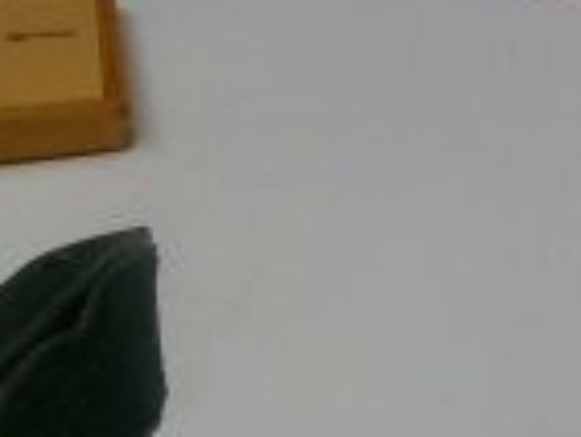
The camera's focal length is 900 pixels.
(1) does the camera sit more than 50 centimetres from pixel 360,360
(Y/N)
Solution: N.
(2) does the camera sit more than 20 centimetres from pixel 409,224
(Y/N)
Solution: Y.
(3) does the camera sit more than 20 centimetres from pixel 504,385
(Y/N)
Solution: Y.
